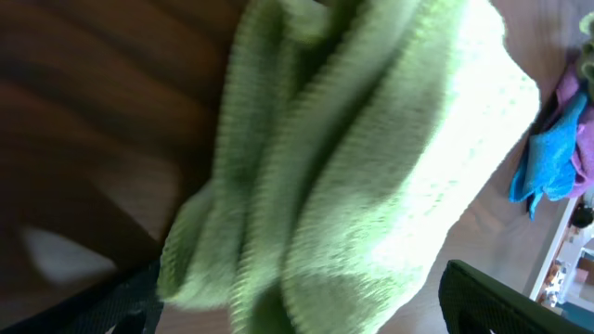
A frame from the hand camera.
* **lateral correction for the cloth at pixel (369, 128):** right
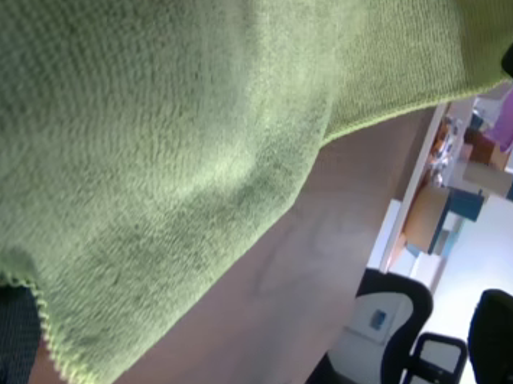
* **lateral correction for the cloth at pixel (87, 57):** left
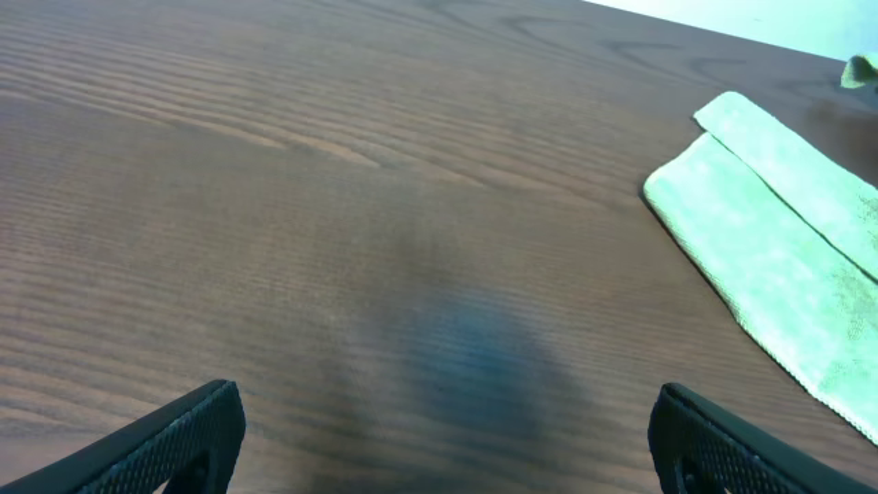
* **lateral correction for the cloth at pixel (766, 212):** right
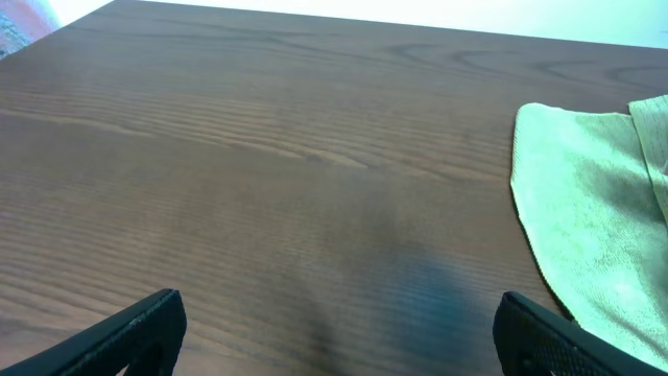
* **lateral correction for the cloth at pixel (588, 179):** right
